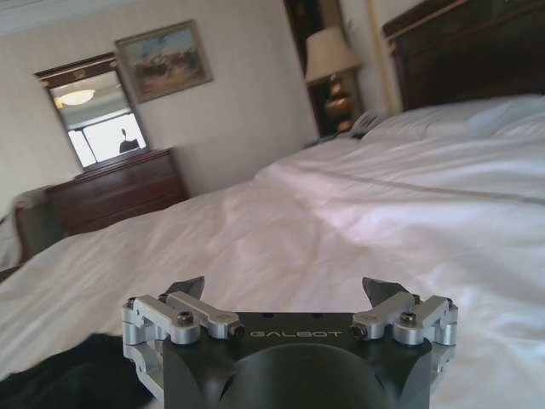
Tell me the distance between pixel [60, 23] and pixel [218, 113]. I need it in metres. 1.62 m
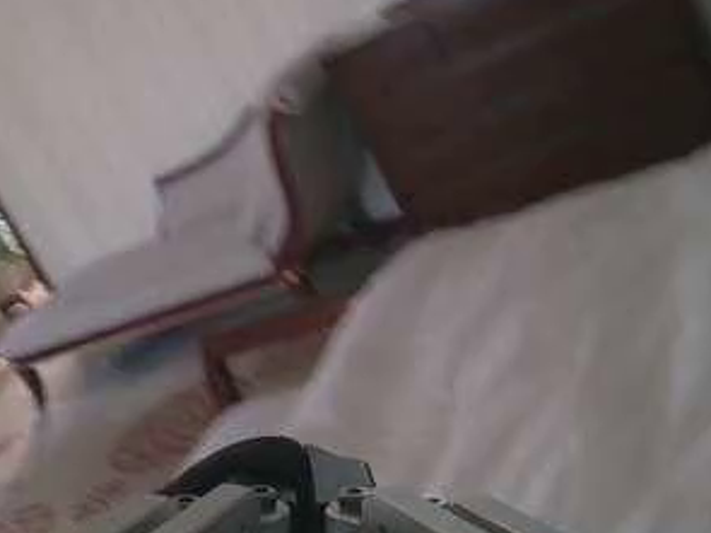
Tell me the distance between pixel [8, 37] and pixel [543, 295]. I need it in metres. 3.43 m
